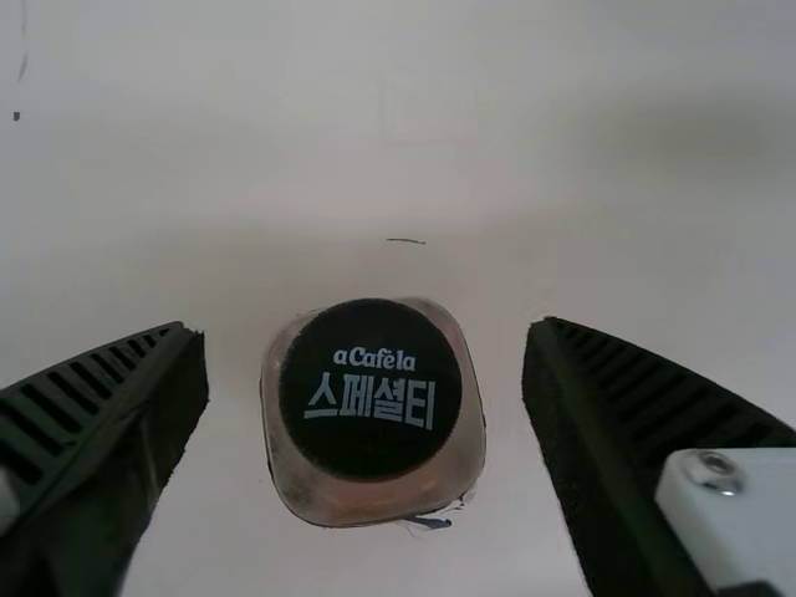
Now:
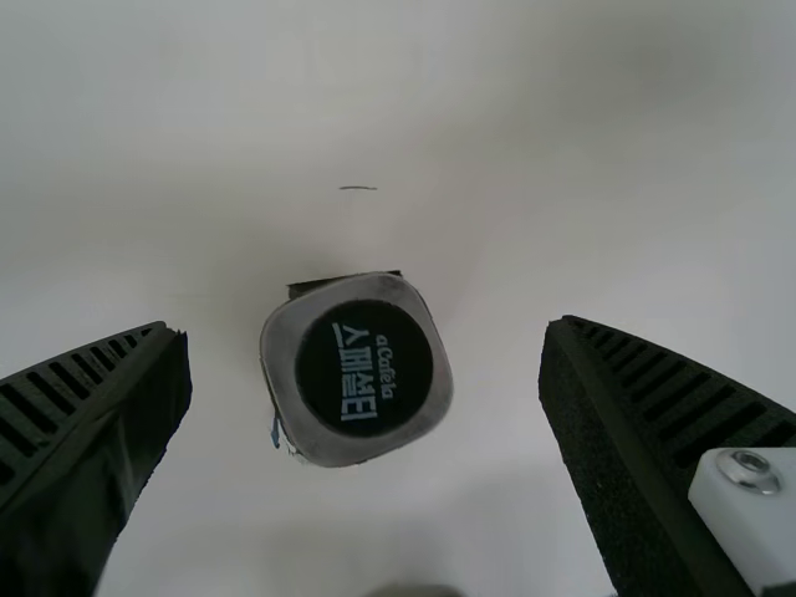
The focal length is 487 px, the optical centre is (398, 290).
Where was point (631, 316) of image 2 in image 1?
hidden
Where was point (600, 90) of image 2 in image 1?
[695, 164]
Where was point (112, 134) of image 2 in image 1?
[177, 166]
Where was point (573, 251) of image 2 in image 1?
[659, 338]
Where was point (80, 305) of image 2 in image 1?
[108, 331]
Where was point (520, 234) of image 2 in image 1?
[595, 311]
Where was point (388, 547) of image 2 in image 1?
out of view
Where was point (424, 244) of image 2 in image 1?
[483, 310]
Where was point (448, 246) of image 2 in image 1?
[510, 316]
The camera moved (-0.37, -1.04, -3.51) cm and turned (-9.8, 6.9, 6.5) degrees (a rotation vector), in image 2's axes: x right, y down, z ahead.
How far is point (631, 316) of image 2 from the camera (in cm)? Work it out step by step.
Same point in image 1: hidden, so can't triangulate
Depth ≈ 32.7 cm
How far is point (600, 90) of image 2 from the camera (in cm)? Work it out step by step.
Same point in image 1: (695, 164)
Lens distortion: small
Without the rotation = (695, 164) rotated by (9.8, -6.9, -6.5) degrees = (615, 51)
Disparity in y = 51 - 90 = -39 px
Pixels from centre = 51 - 290 = -239 px
Depth = (focal length * move down - pixels from centre * move ahead) / disparity = (487 * (-1.04) - (-239) * (-3.51)) / (-39) = (-506.48 - 838.89) / (-39) = -1345.37 / (-39) = 34.5 cm
